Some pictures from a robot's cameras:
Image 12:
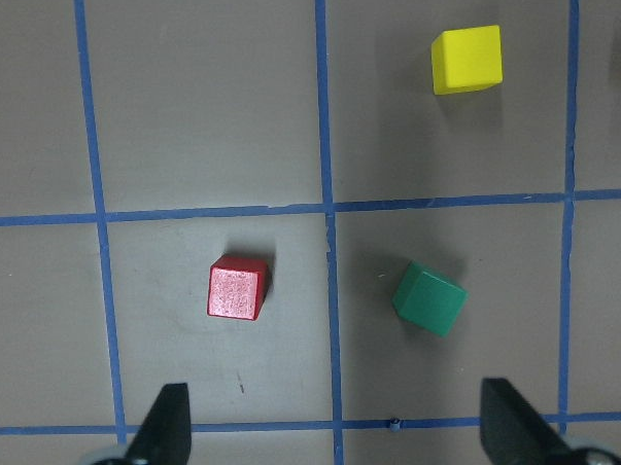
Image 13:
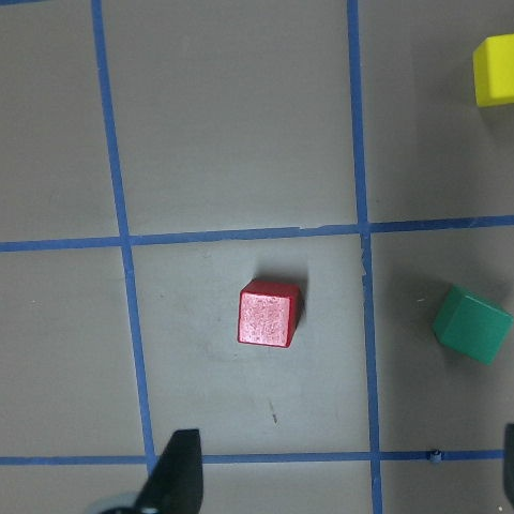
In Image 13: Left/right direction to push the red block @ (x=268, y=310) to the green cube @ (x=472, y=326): right.
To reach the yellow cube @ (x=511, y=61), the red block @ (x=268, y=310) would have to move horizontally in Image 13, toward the right.
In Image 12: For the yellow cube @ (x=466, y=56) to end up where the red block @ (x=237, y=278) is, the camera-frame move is 20.8 cm left, 20.2 cm down and 3.2 cm forward.
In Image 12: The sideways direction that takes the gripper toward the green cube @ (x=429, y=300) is right.
